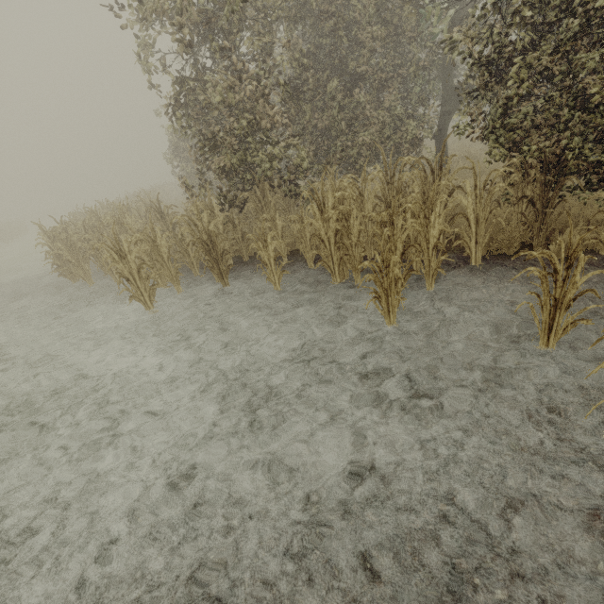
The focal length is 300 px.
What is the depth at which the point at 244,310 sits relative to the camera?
5.68 m

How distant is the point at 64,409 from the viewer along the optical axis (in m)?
4.29

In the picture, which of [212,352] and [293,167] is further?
[293,167]

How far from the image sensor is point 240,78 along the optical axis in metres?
6.18

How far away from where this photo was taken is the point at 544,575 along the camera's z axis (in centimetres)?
181

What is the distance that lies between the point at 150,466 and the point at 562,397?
4.04m

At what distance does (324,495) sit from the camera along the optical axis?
2484 millimetres

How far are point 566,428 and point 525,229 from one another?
12.5ft

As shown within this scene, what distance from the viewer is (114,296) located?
8.00 metres

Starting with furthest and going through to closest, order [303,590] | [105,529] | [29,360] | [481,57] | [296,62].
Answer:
[296,62]
[29,360]
[481,57]
[105,529]
[303,590]

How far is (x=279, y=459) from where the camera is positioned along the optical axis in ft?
9.39

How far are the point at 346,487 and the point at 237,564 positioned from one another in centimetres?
97

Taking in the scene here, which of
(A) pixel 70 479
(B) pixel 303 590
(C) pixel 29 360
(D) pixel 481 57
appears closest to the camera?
(B) pixel 303 590

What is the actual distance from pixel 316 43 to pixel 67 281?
11333 mm

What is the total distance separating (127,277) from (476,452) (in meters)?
6.34

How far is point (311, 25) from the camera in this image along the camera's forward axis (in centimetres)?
785

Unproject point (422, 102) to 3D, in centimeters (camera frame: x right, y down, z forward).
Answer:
(369, -612, 927)

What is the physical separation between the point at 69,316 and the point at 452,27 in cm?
1264

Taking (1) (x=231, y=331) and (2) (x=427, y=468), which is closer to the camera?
(2) (x=427, y=468)

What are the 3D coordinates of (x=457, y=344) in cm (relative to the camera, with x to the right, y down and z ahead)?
(187, 52, 364)

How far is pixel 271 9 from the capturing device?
650 cm

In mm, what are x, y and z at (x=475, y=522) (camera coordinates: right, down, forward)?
(1208, 1538, 2107)

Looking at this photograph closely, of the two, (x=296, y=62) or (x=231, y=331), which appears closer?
(x=231, y=331)
